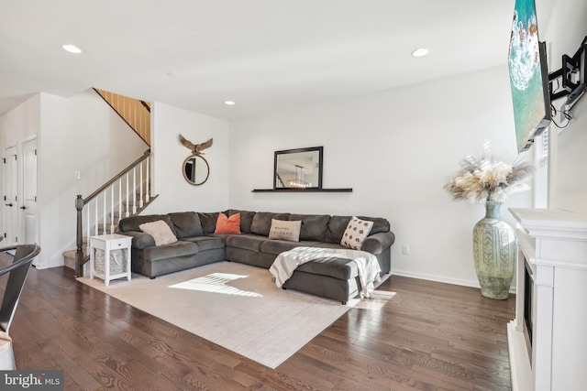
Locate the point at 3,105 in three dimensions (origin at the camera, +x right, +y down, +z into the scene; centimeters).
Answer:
(-507, -157, 504)

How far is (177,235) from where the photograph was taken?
4.59m

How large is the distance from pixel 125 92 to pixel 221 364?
4195mm

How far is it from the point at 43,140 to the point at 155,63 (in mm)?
2509

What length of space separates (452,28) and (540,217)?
2.18m

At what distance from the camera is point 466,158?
11.6 feet

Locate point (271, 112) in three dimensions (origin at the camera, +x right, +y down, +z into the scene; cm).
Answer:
(-42, -156, 540)

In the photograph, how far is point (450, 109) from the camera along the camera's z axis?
3678 millimetres

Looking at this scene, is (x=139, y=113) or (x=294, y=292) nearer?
(x=294, y=292)

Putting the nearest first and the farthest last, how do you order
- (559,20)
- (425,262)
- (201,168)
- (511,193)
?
(559,20) → (511,193) → (425,262) → (201,168)

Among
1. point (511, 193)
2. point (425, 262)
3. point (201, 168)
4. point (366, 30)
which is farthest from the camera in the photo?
point (201, 168)

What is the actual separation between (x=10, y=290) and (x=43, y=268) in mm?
3929

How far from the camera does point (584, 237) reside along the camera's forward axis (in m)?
0.98

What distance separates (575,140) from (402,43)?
1793 millimetres

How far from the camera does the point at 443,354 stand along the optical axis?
2.02 m

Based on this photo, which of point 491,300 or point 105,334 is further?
point 491,300

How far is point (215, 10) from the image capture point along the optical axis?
2336mm

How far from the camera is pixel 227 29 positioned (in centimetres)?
262

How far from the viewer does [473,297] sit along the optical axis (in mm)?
3148

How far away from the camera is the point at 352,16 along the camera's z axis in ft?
7.89

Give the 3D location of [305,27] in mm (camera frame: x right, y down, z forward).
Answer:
(111, -1503, 2586)

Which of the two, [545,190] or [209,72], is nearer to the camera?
[545,190]

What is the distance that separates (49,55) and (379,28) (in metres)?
3.44
